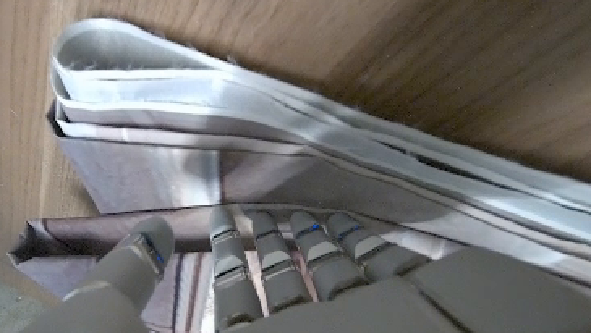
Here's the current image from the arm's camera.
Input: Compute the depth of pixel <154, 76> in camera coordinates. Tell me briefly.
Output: Around 134mm.
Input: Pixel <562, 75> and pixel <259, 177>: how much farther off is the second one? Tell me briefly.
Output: Pixel <259, 177> is 29mm farther back.
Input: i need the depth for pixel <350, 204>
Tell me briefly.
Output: Depth: 148mm.
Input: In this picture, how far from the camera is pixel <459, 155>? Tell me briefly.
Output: 131mm, roughly.
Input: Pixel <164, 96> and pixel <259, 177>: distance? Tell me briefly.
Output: 48mm or so.
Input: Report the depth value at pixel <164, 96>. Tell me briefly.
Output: 137mm from the camera.
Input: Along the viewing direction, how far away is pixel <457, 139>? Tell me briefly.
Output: Estimated at 135mm.
